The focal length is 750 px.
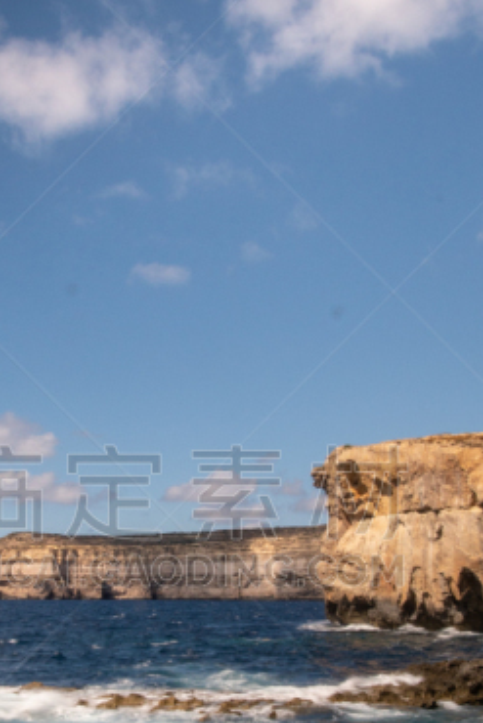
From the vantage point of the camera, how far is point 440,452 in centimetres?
3754

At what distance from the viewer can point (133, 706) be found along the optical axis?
51.5 ft

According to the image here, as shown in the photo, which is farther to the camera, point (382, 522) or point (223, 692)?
point (382, 522)

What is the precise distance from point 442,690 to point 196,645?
19.0m

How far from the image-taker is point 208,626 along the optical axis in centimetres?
4952

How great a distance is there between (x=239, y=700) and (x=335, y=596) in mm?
26628

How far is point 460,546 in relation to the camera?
34.2m

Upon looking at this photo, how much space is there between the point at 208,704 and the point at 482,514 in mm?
21690

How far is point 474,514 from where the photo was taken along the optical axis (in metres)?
34.3

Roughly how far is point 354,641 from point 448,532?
6.84m

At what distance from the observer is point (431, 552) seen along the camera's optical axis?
35.5 m

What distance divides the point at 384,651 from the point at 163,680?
10244mm

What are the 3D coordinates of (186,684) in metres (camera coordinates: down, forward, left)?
(9.26, 20.09, 1.52)

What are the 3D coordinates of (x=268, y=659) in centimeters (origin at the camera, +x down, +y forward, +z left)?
(1108, 2644, -107)

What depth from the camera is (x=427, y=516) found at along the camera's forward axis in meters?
36.0

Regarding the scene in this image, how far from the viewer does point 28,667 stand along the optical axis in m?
25.2

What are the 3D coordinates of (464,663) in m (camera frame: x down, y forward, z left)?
(8.72, 20.90, -6.42)

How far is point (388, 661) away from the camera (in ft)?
80.6

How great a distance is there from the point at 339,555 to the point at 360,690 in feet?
78.5
